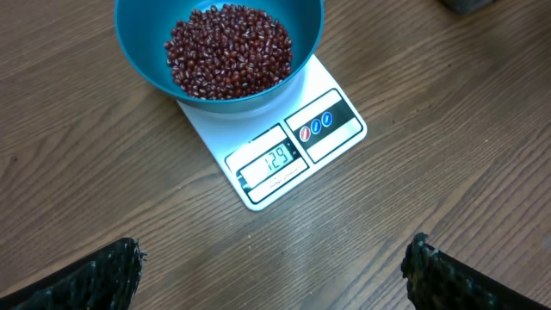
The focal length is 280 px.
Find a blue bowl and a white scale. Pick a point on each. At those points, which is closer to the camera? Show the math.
Blue bowl: pixel (146, 17), depth ≈ 24.8 cm
White scale: pixel (272, 143), depth ≈ 28.4 cm
Compare the depths: 24.8 < 28.4
Answer: blue bowl
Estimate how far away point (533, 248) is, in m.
0.289
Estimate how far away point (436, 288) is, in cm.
8.0
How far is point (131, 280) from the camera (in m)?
0.091
